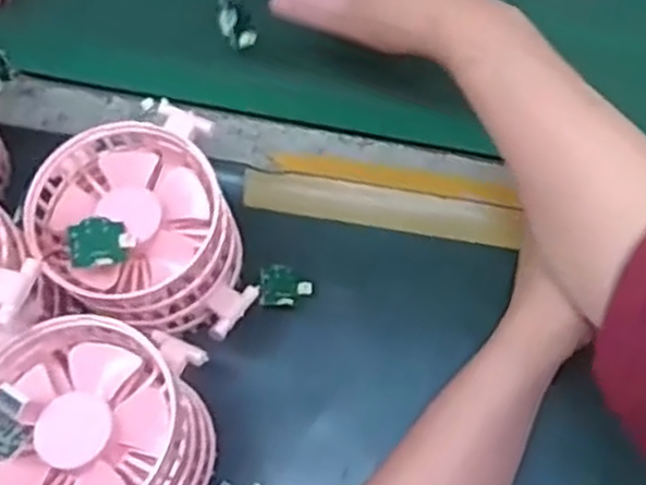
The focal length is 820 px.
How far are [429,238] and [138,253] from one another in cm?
17.1

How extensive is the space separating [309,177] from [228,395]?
0.471 feet

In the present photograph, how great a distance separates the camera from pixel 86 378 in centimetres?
36.7

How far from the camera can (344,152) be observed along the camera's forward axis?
20.88 inches

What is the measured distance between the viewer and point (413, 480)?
0.399 meters

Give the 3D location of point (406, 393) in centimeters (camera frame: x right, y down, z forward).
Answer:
(4.8, 8.5, 46.0)

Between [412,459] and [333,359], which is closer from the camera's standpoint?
[412,459]

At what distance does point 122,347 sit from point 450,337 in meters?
0.180

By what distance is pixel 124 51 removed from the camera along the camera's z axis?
2.368 ft

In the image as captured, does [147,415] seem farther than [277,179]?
No

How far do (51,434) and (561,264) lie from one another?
9.95 inches

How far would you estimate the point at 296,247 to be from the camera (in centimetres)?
50.2

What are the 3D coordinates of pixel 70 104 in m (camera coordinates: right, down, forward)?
(-0.162, -0.090, 0.555)

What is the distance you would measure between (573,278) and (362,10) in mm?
190

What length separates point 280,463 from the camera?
46.0 cm

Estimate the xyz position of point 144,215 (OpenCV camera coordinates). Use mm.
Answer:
(-88, -13, 425)

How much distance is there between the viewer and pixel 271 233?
0.508m

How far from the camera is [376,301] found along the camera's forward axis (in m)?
0.482

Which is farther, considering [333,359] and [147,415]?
[333,359]

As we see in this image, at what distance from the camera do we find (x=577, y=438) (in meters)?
0.475

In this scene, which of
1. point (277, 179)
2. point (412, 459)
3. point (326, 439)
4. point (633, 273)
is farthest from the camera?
point (277, 179)

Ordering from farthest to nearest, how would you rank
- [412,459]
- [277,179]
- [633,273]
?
[277,179], [412,459], [633,273]

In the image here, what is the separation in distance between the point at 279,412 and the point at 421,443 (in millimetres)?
94
